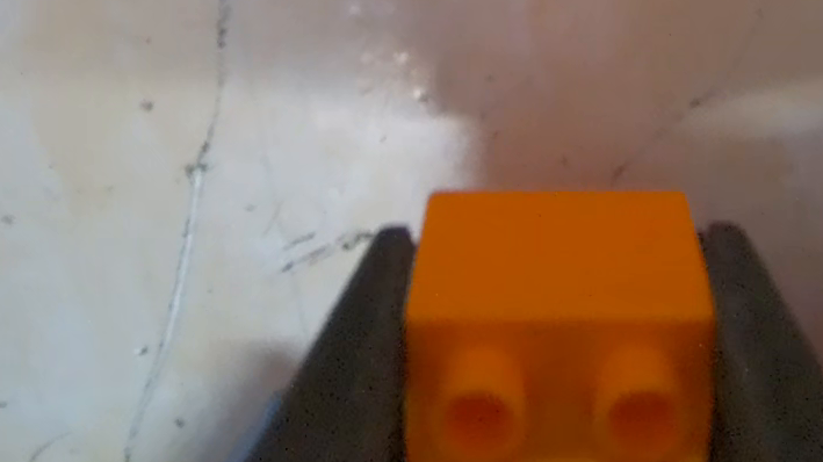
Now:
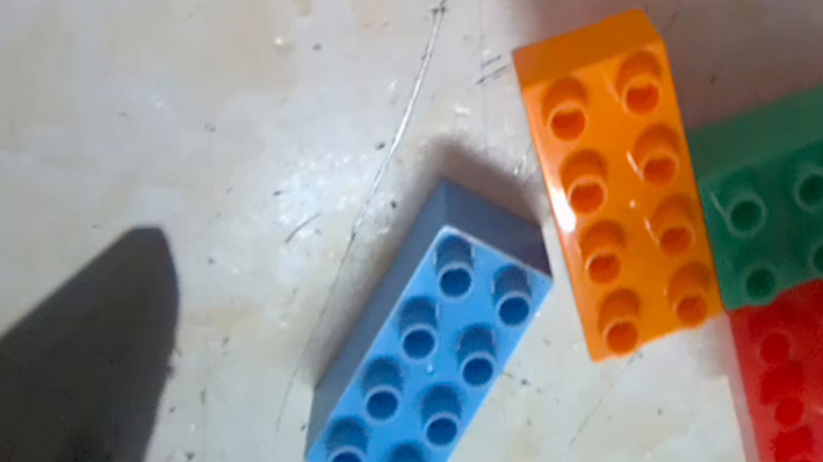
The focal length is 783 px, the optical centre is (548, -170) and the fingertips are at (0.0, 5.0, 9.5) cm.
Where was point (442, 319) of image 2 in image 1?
out of view
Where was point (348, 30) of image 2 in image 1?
[51, 197]
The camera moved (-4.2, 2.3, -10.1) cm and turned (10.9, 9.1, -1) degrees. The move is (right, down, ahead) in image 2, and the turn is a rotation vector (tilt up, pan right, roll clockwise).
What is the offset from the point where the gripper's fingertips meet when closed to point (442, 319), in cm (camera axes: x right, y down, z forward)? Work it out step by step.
Same point in image 1: out of view, so can't triangulate
Estimated depth ≈ 18.4 cm
Right of the camera ≈ -2.5 cm
Down from the camera ≈ 10.8 cm
Offset = (right, down, depth) − fingertips = (-2.5, 10.8, 18.4) − (0.0, 5.0, 9.5) = (-2.5, 5.8, 8.9) cm
Would the fingertips close on that exact spot? no
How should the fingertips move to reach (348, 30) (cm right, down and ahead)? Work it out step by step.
Same point in image 1: (51, 197)
Lens distortion: small
With the camera's turn undone = (51, 197) rotated by (-10.9, -9.1, 1) degrees = (-240, 458)
Shift in x = -240 − 348 = -588 px
Pixels from centre = -240 − 548 = -788 px
Depth = (focal length × move right − pixels from centre × move ahead) / shift = (783 × (-4.2) − (-788) × (-10.1)) / (-588) = (-3288.6 − 7958.8) / (-588) = -11247.4 / (-588) = 19.1 cm
Right of the camera ≈ -4.9 cm
Down from the camera ≈ 4.6 cm
Offset = (right, down, depth) − fingertips = (-4.9, 4.6, 19.1) − (0.0, 5.0, 9.5) = (-4.9, -0.4, 9.6) cm
Would the fingertips close on that exact spot? no
